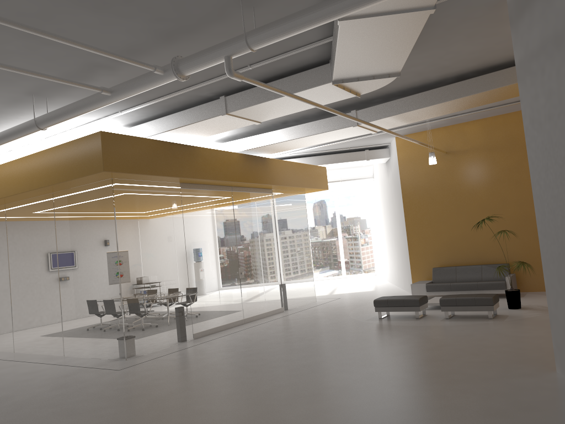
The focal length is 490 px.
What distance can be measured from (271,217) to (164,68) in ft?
24.0

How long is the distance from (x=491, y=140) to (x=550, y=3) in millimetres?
8073

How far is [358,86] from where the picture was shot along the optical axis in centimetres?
767

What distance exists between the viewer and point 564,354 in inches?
214

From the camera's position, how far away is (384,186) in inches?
661

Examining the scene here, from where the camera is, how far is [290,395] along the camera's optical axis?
5.76m

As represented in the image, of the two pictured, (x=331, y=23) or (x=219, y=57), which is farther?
(x=331, y=23)

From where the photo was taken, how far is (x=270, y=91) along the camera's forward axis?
793cm

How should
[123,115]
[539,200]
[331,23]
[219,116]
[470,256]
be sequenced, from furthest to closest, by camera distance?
[470,256] > [123,115] > [219,116] > [331,23] > [539,200]

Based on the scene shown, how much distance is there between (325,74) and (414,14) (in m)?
2.25

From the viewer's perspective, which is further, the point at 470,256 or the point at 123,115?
the point at 470,256

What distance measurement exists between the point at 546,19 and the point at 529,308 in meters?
6.55

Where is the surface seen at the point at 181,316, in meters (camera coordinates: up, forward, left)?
(-2.13, 9.95, 2.05)

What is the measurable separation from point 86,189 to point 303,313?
5.96 metres

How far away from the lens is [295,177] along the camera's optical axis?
1335cm

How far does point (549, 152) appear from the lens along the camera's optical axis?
5.29 meters

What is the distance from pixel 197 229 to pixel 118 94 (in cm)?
450

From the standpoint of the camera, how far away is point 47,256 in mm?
10039

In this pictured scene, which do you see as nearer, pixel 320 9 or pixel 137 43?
pixel 320 9

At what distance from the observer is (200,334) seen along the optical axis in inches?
406

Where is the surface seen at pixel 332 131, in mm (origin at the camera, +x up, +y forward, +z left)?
(1684, 10262, -1059)

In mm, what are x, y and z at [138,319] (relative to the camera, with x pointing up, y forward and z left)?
(-1993, 9040, 2666)

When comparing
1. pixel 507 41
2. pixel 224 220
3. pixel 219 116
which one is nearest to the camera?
pixel 507 41
